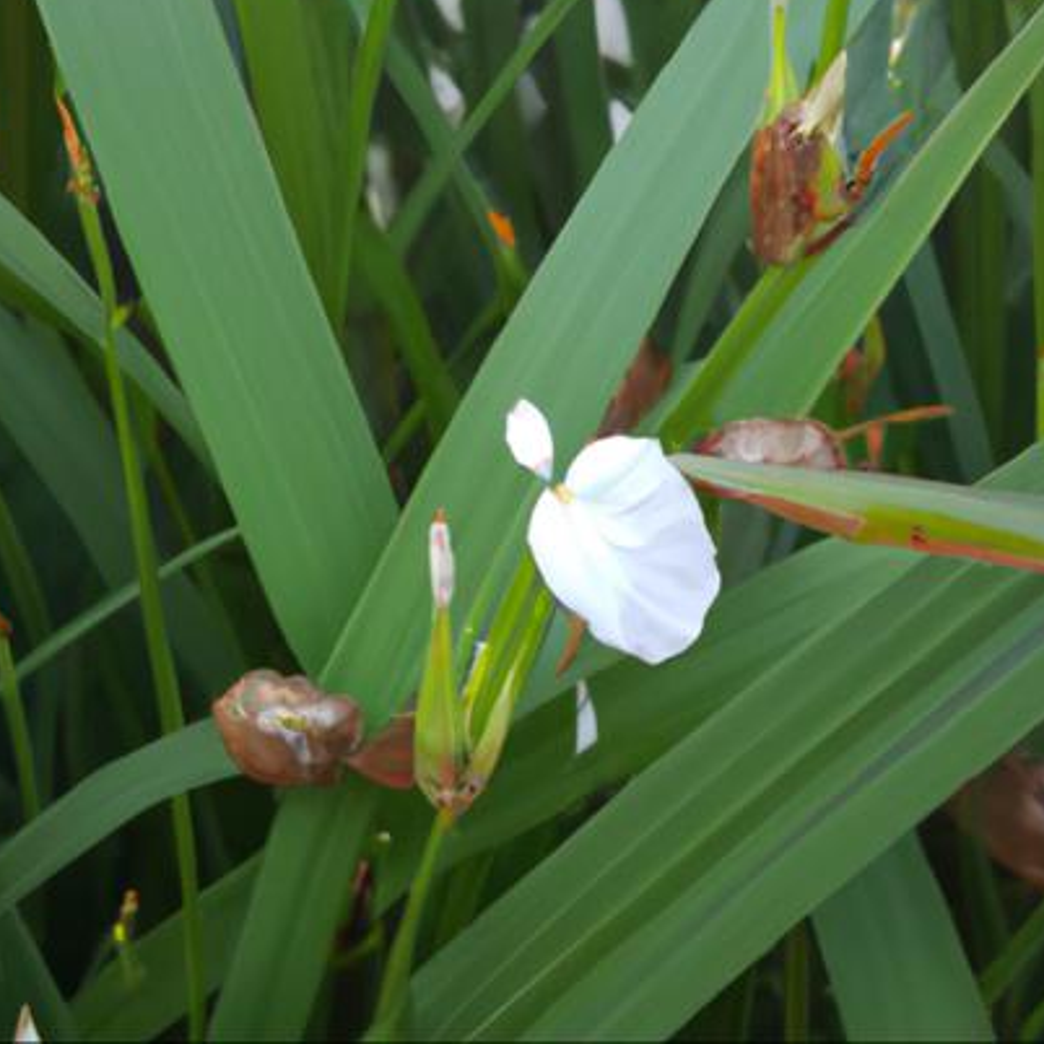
1. Estimate the true distance between the reddish brown pod at (307,733) and the brown seed pod at (1032,814). Answer in m.
A straight line from the reddish brown pod at (307,733) to the brown seed pod at (1032,814) would be 0.166 meters long.
2. Report the depth value at the clustered buds on stalk at (803,149). Answer in m.
The clustered buds on stalk at (803,149) sits 0.439 meters from the camera.
3. I want to know how far the blade of grass at (611,307) is from the clustered buds on stalk at (803,149). Answer in m.
In the real scene, the blade of grass at (611,307) and the clustered buds on stalk at (803,149) are separated by 0.093 meters, point to point.
4. distance camera the blade of grass at (611,307)
Answer in m.
From where the picture was taken, the blade of grass at (611,307) is about 0.526 meters away.
5. quick check: the brown seed pod at (1032,814) or the reddish brown pod at (307,733) closer to cam?
Looking at the brown seed pod at (1032,814) and the reddish brown pod at (307,733), what sits nearer the lens is the reddish brown pod.
